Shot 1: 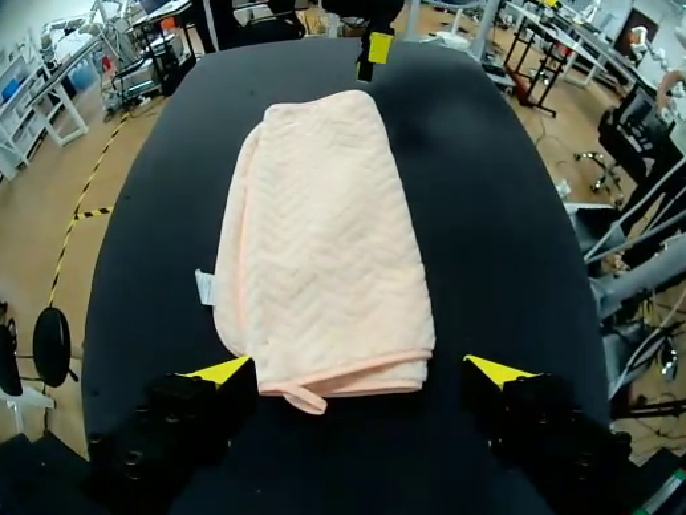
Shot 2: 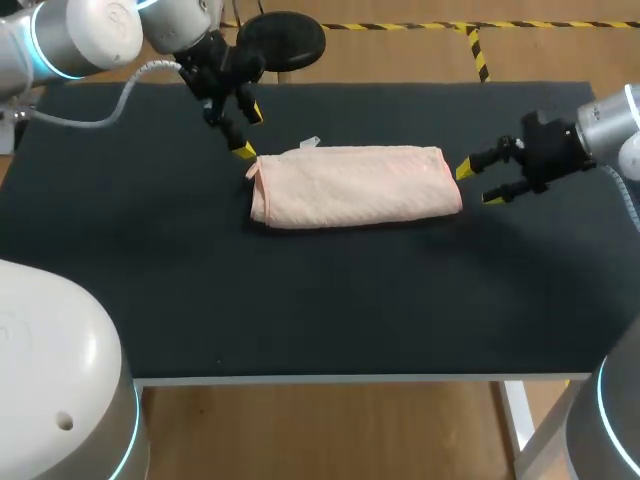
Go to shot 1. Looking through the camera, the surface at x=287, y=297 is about 22.9 cm away.
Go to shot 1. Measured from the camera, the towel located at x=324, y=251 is 24.6 cm away.
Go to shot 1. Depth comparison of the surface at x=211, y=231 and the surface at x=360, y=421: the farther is the surface at x=211, y=231.
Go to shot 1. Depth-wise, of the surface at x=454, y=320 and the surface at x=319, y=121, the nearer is the surface at x=454, y=320.
